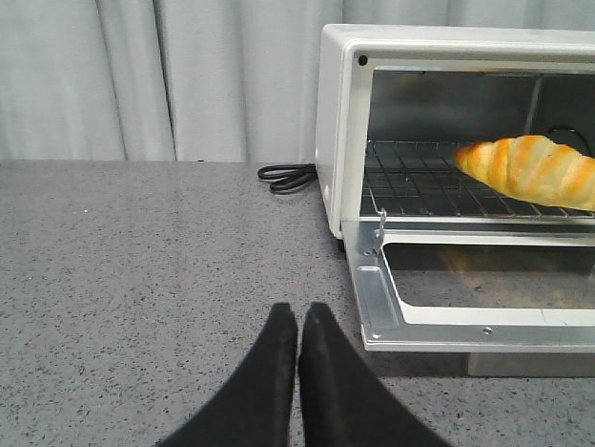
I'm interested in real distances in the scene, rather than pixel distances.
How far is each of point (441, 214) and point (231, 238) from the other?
216 millimetres

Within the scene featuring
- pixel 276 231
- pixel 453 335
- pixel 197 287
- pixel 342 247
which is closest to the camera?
pixel 453 335

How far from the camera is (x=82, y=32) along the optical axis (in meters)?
0.61

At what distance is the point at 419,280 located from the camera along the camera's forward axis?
433 mm

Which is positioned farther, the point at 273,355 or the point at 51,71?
the point at 51,71

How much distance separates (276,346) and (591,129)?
1.803ft

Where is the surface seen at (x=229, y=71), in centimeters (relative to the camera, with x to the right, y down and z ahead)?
(-9.4, -21.1, 64.5)

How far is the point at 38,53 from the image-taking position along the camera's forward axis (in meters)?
0.62

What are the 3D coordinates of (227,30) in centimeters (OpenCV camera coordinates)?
(-9.3, -25.8, 62.1)

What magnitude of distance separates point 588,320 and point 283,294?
227 millimetres

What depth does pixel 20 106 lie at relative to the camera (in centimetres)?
66.0

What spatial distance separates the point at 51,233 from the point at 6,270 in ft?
0.23

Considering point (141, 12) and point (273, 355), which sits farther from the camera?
point (141, 12)

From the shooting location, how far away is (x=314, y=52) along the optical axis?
0.64 meters

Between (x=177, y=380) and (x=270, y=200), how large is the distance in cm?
30.3

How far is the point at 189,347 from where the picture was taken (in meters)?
0.35

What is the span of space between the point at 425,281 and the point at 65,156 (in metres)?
0.55

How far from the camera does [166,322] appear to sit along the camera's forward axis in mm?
377

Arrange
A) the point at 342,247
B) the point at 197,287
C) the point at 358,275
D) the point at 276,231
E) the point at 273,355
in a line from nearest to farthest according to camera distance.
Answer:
the point at 273,355, the point at 358,275, the point at 197,287, the point at 342,247, the point at 276,231

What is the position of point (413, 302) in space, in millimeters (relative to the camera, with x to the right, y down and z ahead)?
(99, 67, 404)

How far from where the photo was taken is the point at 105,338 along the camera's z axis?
0.36 m

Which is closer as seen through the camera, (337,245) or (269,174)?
(337,245)

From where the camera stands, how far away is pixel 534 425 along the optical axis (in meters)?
0.30
